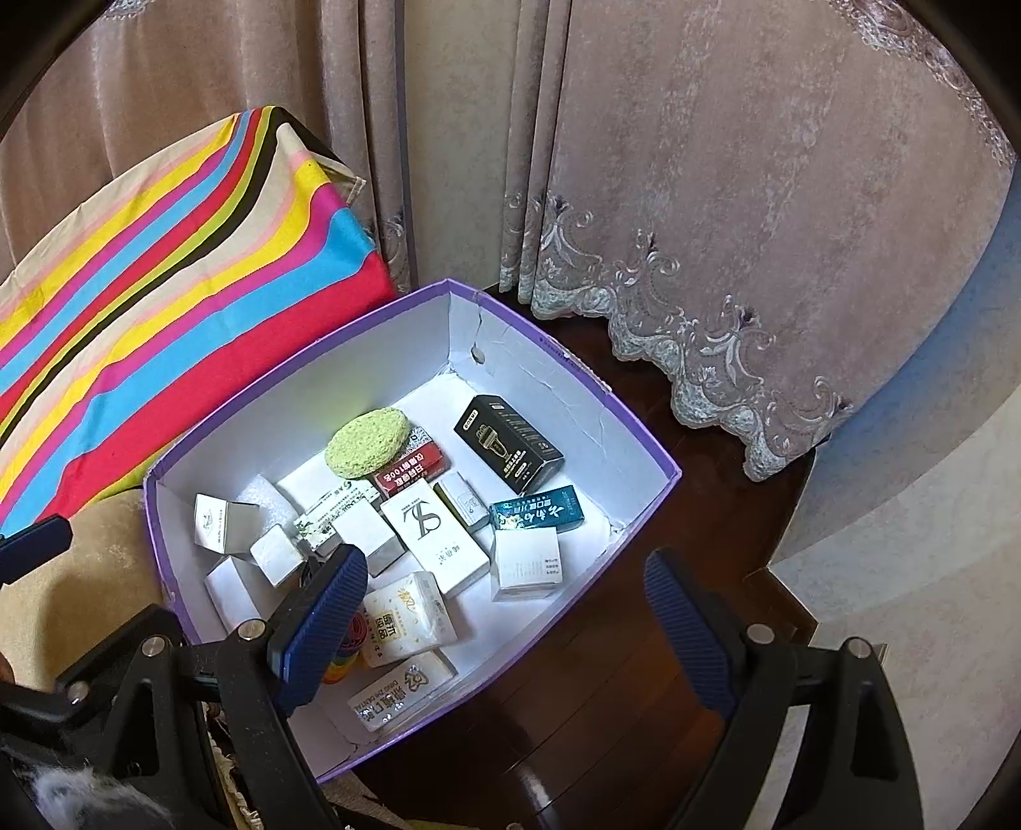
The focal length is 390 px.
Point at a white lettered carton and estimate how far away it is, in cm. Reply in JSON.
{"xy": [434, 536], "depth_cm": 28.0}
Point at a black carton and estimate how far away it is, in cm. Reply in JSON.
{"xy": [510, 444], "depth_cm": 32.6}
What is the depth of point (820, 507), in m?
0.671
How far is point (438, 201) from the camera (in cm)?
77.6
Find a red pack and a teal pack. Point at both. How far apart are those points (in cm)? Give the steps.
Red pack: pixel (411, 472), depth ~ 31.2 cm
Teal pack: pixel (536, 511), depth ~ 30.5 cm
Offset in the image plane ~ 10.4 cm
Depth offset = 31.2 - 30.5 = 0.7 cm
Total distance = sqrt(offset in the image plane**2 + depth offset**2) = sqrt(10.4**2 + 0.7**2) = 10.4 cm
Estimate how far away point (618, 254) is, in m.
0.862
